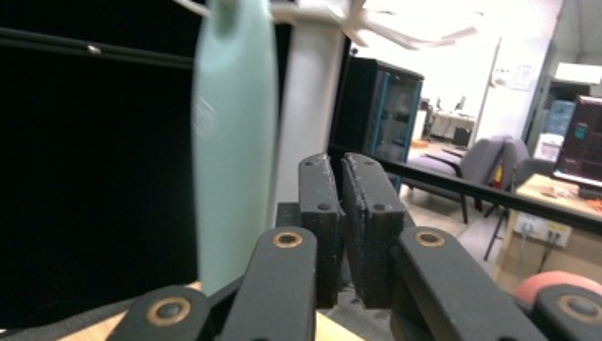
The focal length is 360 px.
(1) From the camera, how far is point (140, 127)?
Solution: 1.13 m
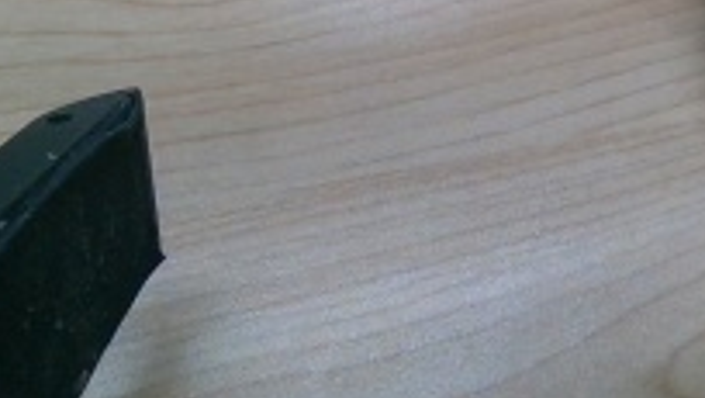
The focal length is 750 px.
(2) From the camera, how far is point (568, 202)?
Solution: 0.13 m
